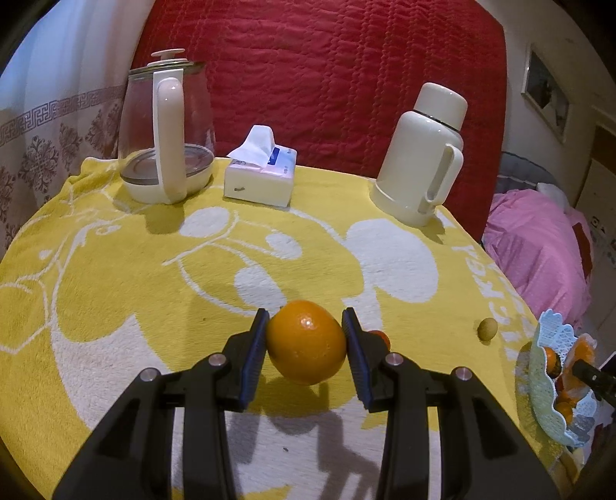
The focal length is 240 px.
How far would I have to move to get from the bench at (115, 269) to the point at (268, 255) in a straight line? ~15.7 cm
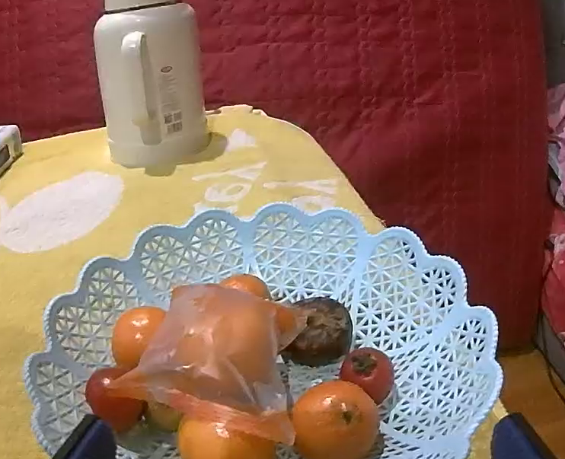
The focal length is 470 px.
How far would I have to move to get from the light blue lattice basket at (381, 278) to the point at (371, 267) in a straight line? ~0.9 cm
